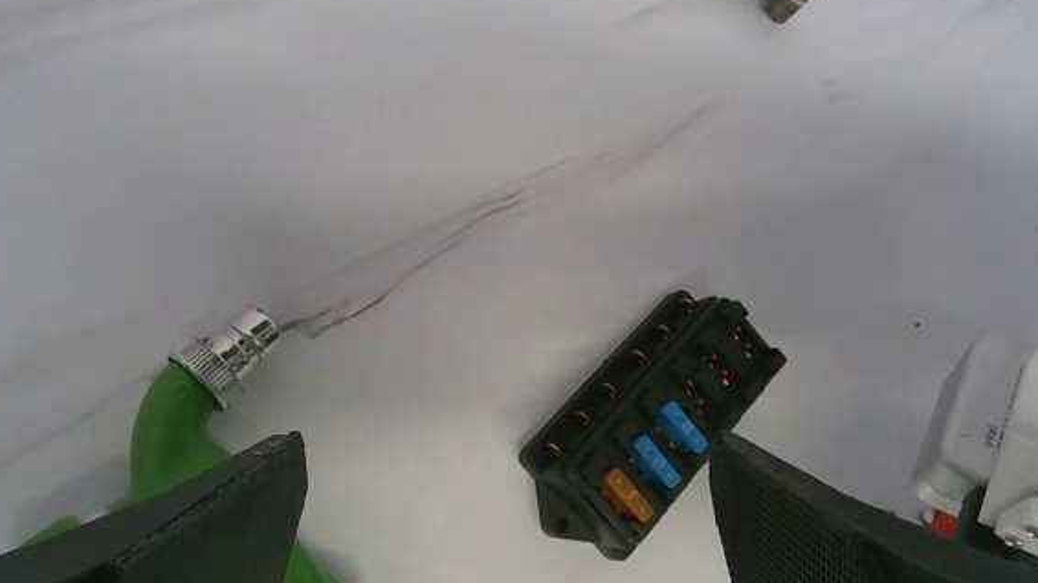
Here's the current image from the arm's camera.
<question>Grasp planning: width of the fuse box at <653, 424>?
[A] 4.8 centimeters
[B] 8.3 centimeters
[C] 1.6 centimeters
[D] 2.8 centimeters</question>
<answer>[A] 4.8 centimeters</answer>
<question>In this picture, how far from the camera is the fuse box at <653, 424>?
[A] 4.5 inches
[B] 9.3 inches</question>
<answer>[B] 9.3 inches</answer>
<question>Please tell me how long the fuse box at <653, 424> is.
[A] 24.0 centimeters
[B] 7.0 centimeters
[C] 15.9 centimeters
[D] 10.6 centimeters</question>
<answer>[D] 10.6 centimeters</answer>
